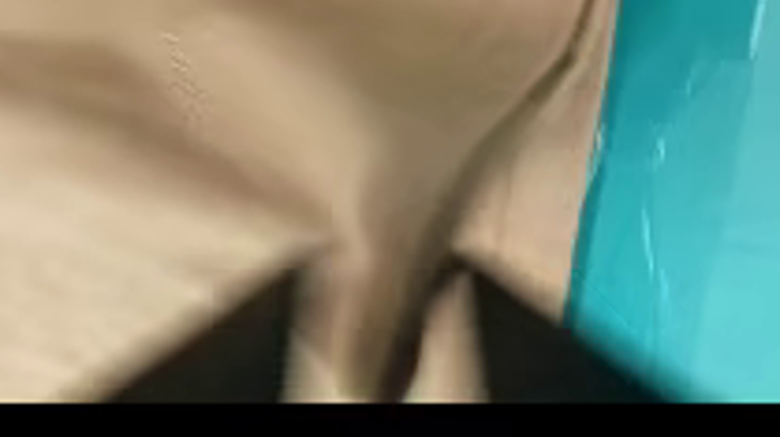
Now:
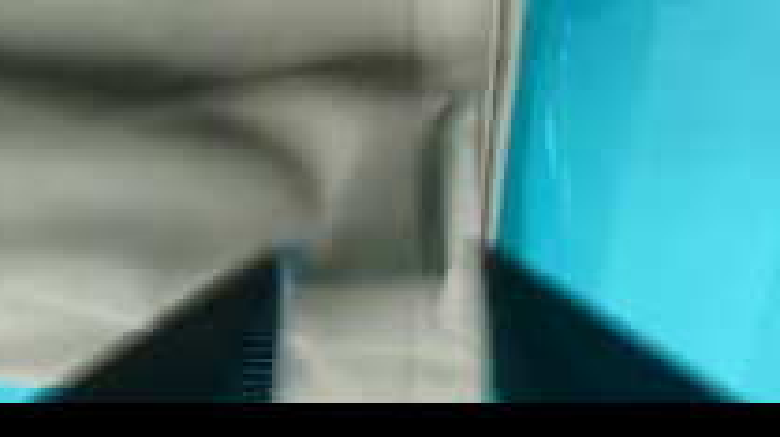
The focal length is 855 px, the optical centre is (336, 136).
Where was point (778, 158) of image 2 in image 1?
out of view
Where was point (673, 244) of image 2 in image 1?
out of view
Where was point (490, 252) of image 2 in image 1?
on the gripper
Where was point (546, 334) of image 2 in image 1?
on the gripper
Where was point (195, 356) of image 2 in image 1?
on the gripper
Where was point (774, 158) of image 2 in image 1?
out of view
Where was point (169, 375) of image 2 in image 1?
on the gripper
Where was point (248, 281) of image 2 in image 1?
on the gripper
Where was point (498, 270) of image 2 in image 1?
on the gripper
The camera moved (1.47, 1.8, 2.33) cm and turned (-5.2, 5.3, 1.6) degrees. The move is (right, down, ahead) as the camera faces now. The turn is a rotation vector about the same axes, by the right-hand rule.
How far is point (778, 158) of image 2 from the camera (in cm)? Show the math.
Match in image 1: out of view, so can't triangulate
Depth ≈ 22.3 cm
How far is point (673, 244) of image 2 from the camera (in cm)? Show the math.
Match in image 1: out of view, so can't triangulate
Depth ≈ 24.1 cm
